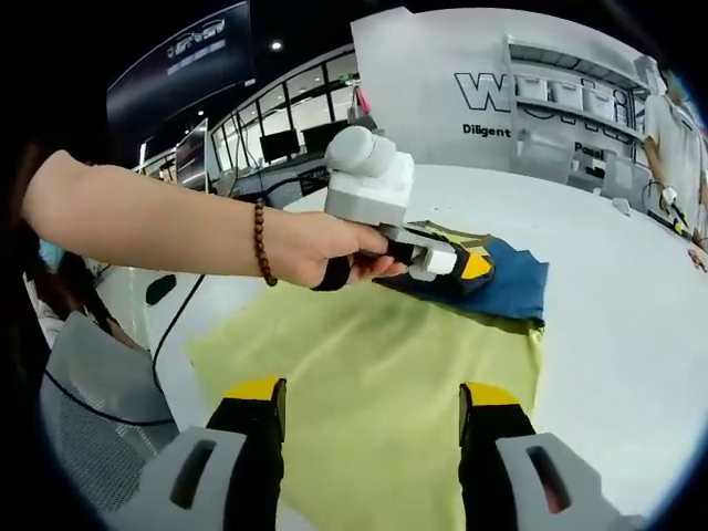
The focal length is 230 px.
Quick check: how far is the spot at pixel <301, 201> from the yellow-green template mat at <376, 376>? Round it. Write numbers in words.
sixty-six centimetres
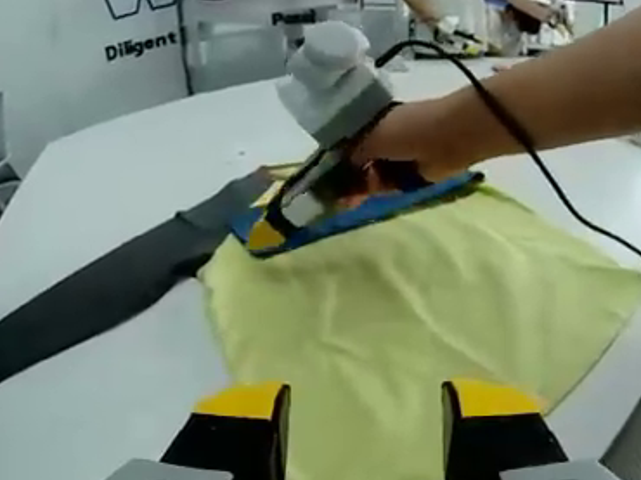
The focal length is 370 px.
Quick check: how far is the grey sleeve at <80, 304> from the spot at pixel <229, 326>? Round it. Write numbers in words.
seventeen centimetres
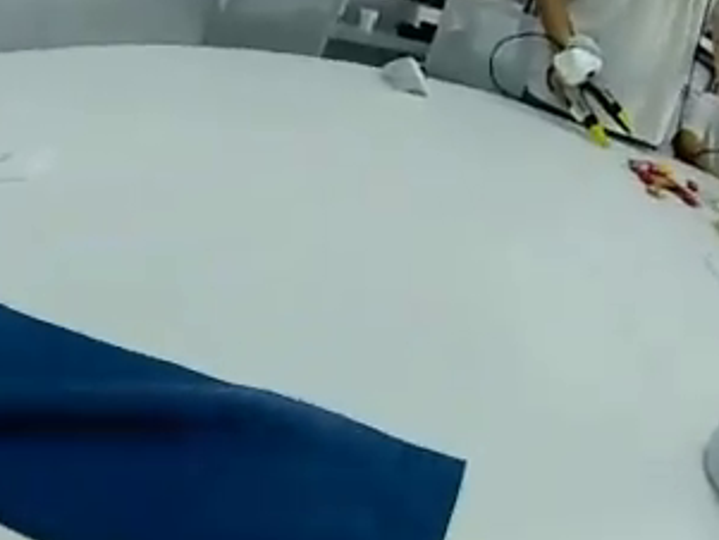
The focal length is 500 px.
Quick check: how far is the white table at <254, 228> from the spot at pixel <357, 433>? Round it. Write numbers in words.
seventeen centimetres
